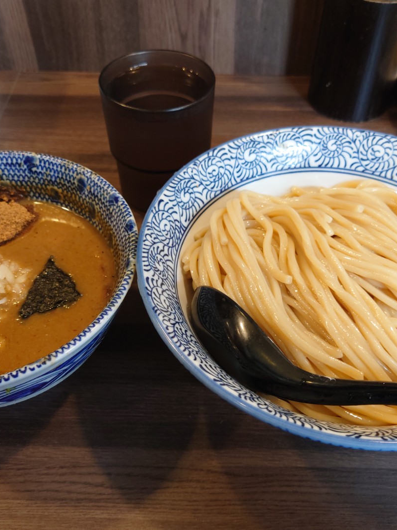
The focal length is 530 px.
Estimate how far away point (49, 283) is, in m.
0.290
